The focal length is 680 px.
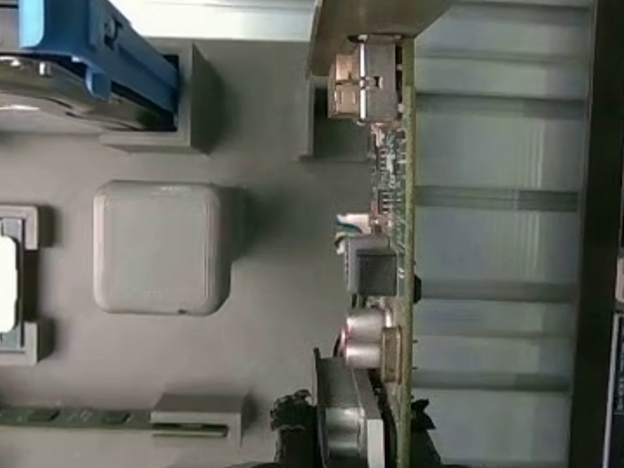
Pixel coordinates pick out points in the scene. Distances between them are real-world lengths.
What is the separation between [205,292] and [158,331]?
0.150 meters

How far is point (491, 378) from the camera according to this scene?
0.973 ft

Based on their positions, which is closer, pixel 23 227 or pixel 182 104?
pixel 182 104

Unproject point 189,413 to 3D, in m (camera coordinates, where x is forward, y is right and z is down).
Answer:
(0.269, -0.048, 0.070)

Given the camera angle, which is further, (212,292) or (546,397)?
(546,397)

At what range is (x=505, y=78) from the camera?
0.939 feet

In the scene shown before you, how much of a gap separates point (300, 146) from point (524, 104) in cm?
10.4

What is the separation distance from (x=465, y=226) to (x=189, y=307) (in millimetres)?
171

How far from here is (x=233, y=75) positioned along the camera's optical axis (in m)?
0.284

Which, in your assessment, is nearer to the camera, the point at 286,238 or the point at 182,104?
the point at 182,104

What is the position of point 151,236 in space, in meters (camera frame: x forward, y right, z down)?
(0.147, -0.034, 0.001)

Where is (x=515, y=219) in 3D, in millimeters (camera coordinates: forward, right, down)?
(291, 87, -6)

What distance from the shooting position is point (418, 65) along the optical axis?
0.940 feet

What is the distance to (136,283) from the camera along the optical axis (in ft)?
0.483

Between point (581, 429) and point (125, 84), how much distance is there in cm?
22.6

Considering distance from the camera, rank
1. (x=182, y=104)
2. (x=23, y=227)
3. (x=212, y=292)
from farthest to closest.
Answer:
(x=23, y=227), (x=182, y=104), (x=212, y=292)

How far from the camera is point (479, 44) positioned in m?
0.285

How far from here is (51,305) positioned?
28.8 centimetres

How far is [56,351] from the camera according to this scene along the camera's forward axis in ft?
0.948

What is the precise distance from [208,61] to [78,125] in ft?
0.210

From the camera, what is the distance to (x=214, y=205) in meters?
0.147

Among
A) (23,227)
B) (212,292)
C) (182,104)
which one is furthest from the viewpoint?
(23,227)
